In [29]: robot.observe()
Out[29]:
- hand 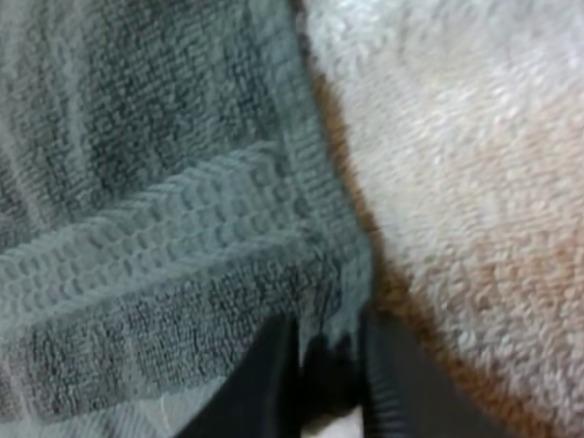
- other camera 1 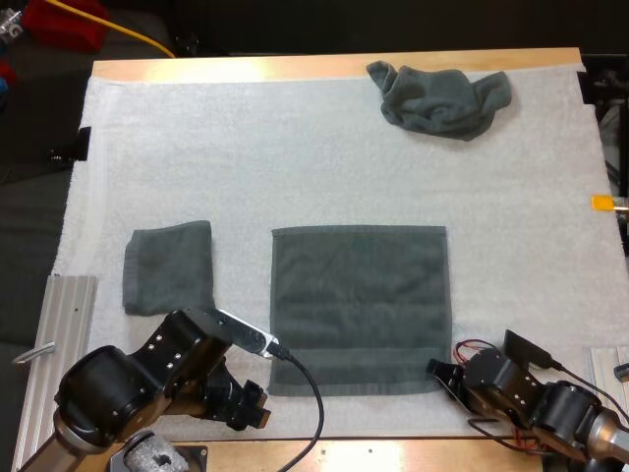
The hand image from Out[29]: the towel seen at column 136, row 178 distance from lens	0.161 meters
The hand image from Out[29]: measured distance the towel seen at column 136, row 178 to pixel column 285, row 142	0.049 meters
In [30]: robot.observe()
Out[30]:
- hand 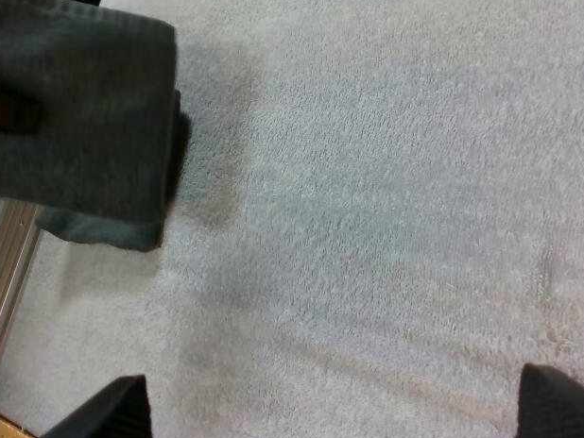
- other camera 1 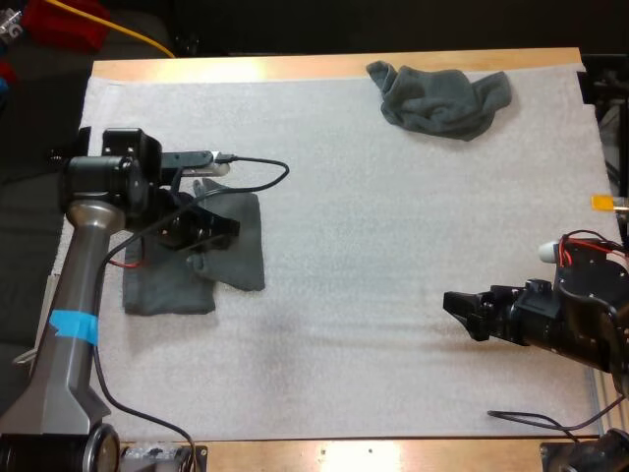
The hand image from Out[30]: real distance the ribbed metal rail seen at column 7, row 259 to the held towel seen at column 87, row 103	0.342 meters
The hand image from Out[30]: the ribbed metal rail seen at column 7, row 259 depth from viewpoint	0.675 meters
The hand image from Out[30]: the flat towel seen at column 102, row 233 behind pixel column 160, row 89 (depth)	0.133 meters
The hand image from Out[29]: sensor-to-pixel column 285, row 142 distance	0.136 meters
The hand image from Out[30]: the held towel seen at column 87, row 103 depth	0.416 meters
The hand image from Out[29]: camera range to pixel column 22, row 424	0.211 meters
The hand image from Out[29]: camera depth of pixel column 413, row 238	0.123 meters
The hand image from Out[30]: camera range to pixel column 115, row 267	0.567 meters
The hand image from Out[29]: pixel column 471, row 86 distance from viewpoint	0.112 meters
